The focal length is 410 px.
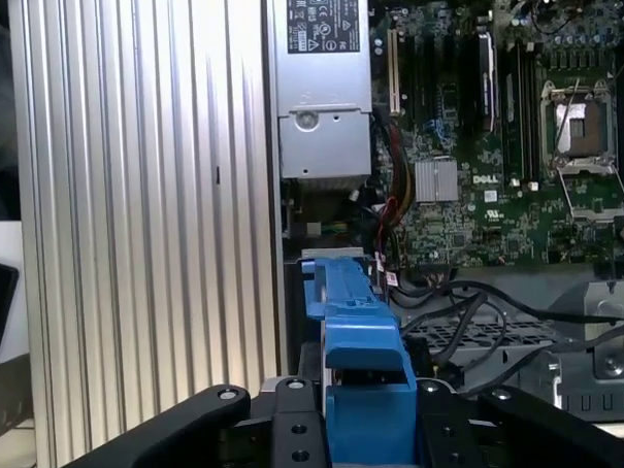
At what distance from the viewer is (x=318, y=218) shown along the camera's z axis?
0.35 metres

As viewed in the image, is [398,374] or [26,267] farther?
[26,267]

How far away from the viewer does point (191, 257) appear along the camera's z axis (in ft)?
1.49

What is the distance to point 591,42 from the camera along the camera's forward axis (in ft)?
1.37

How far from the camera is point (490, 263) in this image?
1.396 ft

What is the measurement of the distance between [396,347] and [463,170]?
0.37m

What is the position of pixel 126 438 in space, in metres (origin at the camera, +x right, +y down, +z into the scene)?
(-0.038, 0.042, 0.082)

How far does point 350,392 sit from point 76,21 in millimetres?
525

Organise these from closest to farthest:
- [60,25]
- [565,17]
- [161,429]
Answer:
[161,429]
[565,17]
[60,25]

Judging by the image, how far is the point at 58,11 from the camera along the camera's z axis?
0.45 meters

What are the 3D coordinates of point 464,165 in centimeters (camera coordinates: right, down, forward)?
(16.1, -7.3, 42.3)

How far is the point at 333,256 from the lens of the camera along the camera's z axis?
0.950 feet

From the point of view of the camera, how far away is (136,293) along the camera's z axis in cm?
45.2

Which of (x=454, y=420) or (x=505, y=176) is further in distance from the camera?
(x=505, y=176)

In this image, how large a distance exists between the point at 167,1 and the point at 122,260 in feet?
0.96

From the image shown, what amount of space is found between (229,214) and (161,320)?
0.14 m

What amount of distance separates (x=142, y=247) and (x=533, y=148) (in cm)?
43.7

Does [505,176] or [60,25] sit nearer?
[505,176]

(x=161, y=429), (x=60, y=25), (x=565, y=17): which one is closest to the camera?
(x=161, y=429)

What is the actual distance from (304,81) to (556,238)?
0.32m

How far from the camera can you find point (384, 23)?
421 mm

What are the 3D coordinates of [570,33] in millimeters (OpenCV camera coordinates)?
(275, -213, 419)

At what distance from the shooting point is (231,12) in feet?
1.47
